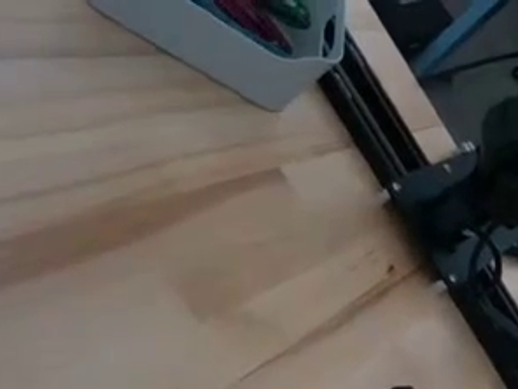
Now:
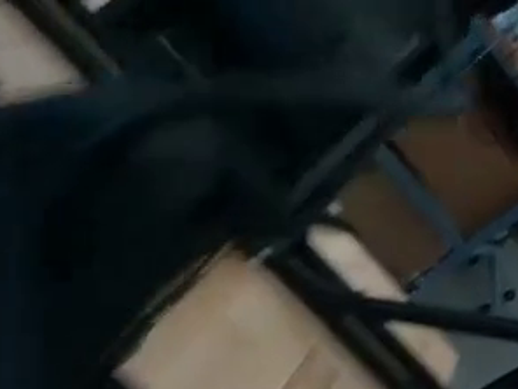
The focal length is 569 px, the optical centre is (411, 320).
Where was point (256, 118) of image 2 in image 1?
moved
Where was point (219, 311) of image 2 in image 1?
[395, 335]
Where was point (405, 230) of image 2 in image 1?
out of view
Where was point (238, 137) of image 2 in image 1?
moved
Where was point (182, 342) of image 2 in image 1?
[353, 364]
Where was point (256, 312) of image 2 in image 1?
[430, 344]
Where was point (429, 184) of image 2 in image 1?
out of view
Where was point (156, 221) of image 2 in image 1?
moved
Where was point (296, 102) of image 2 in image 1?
moved
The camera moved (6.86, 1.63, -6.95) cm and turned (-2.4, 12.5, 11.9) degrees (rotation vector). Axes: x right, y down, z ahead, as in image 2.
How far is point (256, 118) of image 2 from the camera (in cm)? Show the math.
Same point in image 1: it moved, so can't triangulate
Estimated depth ≈ 17.4 cm
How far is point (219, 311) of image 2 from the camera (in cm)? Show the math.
Same point in image 1: (395, 335)
Lens distortion: small
Corrected for the turn = (395, 335) rotated by (2.4, -12.5, -11.9) degrees = (270, 328)
Shift in x = 270 − 219 = 51 px
Pixels from centre = 270 − 411 = -141 px
Depth = (focal length × move right − pixels from centre × move ahead) ÷ shift = (569 × 6.86 − (-141) × (-6.95)) ÷ 51 = (3903.34 − 979.95) ÷ 51 = 2923.39 ÷ 51 = 57.3 cm
